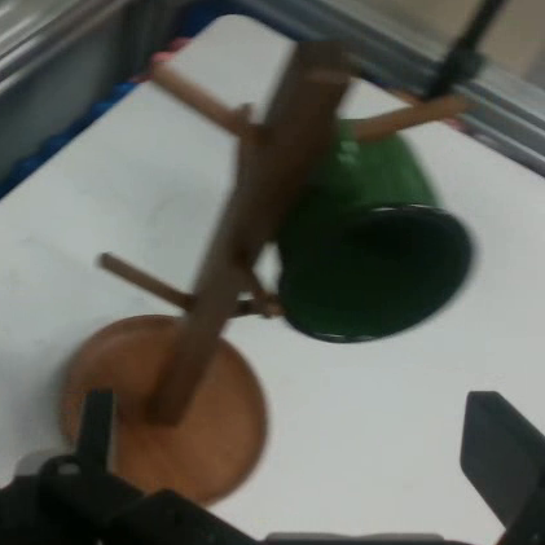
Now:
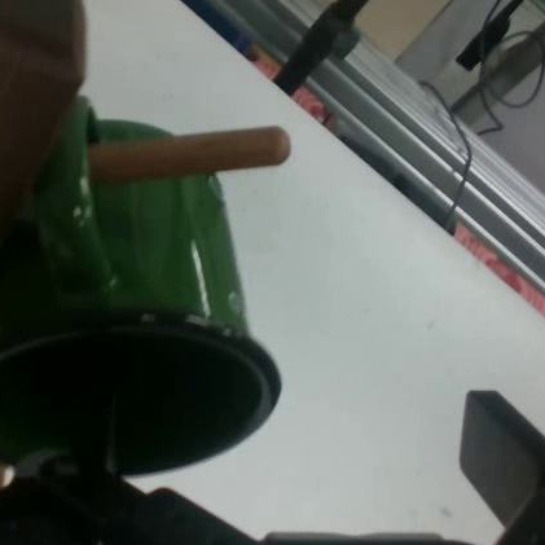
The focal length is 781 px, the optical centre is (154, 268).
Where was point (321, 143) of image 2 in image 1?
[468, 150]
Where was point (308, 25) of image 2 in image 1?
[439, 60]
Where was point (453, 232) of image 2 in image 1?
out of view
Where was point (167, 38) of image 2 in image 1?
hidden
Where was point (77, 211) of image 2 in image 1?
[343, 159]
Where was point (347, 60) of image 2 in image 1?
[477, 82]
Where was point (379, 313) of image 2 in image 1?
out of view
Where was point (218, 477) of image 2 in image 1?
[432, 410]
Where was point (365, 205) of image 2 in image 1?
[517, 194]
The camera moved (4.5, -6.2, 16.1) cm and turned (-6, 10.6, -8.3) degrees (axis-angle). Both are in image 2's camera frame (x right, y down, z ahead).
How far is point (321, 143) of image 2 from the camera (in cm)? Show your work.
Same point in image 1: (468, 150)
Lens distortion: small
Corrected for the turn = (468, 150) rotated by (6, -10.6, 8.3) degrees = (333, 109)
Disparity in y = 109 - 143 = -34 px
Pixels from centre = 109 - 268 = -159 px
Depth = (focal length * move down - pixels from centre * move ahead) / disparity = (781 * (-6.2) - (-159) * 16.1) / (-34) = (-4842.2 - (-2559.9)) / (-34) = -2282.3 / (-34) = 67.1 cm
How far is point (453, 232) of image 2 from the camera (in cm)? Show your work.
Same point in image 1: out of view, so can't triangulate
Estimated depth ≈ 95.6 cm
